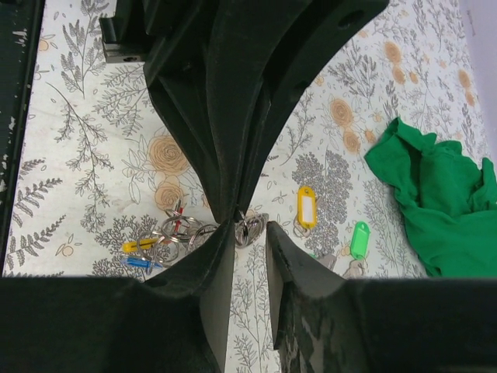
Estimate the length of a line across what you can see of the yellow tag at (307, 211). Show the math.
Actual size ≈ 4.8 cm
Edges: (307, 186), (307, 228)
Apparent size = 228 − 186 = 42 px
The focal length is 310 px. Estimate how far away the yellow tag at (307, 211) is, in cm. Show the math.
Distance from the camera = focal length × actual size / apparent size = 310 × 4.8 / 42 = 35.4 cm
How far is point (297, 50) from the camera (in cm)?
9.5
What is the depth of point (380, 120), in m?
0.432
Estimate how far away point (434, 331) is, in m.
0.031
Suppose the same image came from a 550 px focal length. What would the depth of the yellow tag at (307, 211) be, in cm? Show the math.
Distance from the camera = focal length × actual size / apparent size = 550 × 4.8 / 42 = 62.9 cm
